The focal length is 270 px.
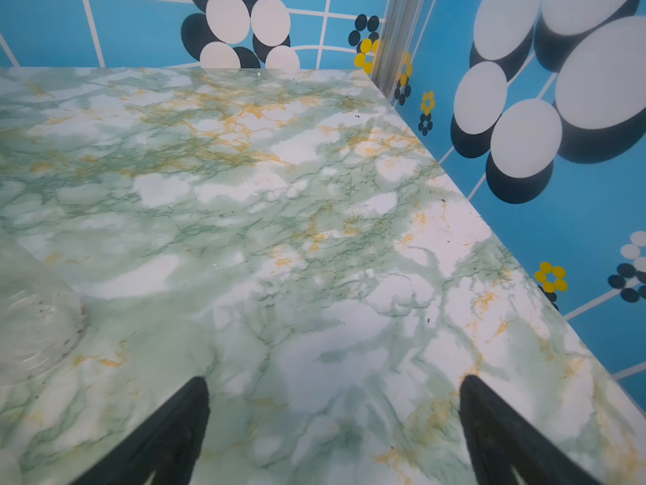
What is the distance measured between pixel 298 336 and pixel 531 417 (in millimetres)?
168

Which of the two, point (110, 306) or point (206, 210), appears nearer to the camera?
point (110, 306)

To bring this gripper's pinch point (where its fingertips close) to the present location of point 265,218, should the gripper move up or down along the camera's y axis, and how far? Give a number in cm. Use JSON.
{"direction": "up", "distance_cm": 7.0}

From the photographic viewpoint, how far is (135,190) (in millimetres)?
243

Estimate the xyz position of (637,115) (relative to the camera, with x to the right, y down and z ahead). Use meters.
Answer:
(0.254, -0.096, 0.212)

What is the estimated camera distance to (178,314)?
0.19 meters

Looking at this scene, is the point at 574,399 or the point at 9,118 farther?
the point at 9,118

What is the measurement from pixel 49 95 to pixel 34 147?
0.285 feet

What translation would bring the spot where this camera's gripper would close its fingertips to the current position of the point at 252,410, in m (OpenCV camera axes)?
(-0.044, 0.045, 0.068)

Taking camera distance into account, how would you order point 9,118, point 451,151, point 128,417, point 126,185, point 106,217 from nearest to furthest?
1. point 128,417
2. point 106,217
3. point 126,185
4. point 9,118
5. point 451,151

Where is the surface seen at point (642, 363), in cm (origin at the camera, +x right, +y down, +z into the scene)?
(28.3, 10.1, 23.6)

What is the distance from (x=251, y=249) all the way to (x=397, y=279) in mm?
127

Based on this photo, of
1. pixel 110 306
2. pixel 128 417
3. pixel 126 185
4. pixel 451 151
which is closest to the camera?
pixel 128 417

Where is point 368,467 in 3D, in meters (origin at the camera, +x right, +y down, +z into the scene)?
(0.026, 0.121, 0.158)

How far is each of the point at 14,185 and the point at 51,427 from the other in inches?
7.49

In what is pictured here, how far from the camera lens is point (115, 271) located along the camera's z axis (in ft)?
0.65

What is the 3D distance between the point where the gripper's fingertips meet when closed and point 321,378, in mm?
91

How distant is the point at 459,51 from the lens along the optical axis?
0.36 metres

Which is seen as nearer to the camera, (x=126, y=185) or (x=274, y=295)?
(x=274, y=295)

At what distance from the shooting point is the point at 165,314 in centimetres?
18.7

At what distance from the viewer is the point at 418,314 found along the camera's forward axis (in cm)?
21.8

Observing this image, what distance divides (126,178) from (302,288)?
18.9 centimetres

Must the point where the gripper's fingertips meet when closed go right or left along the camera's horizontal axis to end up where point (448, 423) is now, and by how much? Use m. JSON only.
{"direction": "right", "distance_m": 0.080}

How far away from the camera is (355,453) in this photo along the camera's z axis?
0.16 metres

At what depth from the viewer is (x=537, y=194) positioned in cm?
29.6

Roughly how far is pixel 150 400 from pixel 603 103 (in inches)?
15.93

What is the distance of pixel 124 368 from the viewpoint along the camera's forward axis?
6.53 inches
